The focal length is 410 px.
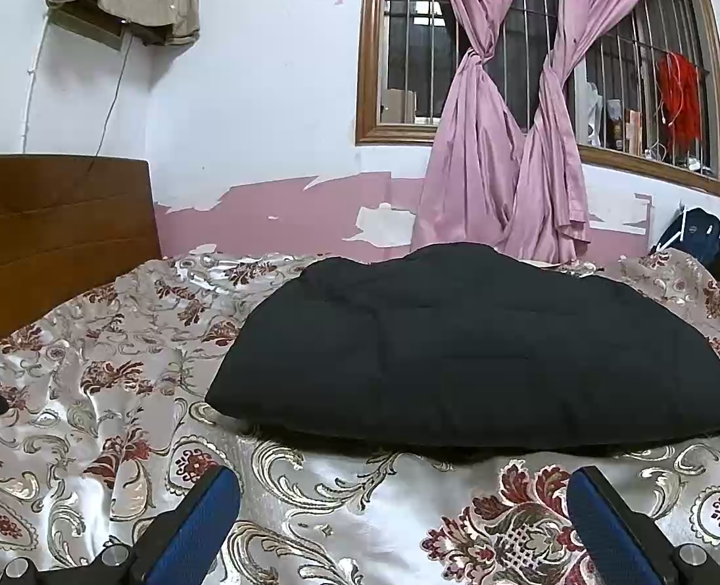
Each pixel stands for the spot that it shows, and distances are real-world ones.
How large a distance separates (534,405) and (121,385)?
0.594 m

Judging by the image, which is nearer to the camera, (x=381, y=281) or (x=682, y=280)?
(x=381, y=281)

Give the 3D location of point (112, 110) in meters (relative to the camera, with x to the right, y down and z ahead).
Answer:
(-0.894, -0.686, 1.151)

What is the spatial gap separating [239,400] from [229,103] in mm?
1490

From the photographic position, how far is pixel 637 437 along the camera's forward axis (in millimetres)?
276

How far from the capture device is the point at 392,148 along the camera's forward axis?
1.448 metres

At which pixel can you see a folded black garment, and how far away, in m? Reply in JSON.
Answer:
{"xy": [468, 346], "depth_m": 0.306}

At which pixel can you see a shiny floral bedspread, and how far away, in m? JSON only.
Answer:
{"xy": [343, 555], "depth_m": 0.231}

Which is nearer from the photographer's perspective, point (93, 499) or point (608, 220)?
point (93, 499)

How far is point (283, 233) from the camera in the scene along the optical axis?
1.539 metres

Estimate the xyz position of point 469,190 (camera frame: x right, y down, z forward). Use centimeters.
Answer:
(38.4, -37.9, 140.1)

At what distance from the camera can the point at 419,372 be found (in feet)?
0.986

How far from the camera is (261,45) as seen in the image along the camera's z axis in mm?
1396

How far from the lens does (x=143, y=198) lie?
54.72 inches

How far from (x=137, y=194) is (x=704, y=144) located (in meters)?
2.473

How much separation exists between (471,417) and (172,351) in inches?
24.12

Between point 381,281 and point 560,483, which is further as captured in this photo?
point 381,281

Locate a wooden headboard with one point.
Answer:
(2, 240)

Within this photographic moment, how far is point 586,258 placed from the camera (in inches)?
56.49

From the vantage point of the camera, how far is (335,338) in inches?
12.88
